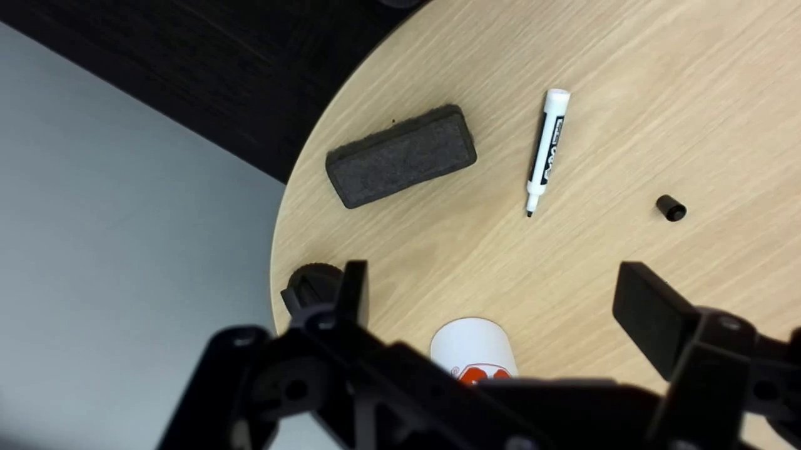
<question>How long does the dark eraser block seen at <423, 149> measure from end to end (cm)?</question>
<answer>About 12.3 cm.</answer>
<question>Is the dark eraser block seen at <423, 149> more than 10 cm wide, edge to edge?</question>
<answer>No.</answer>
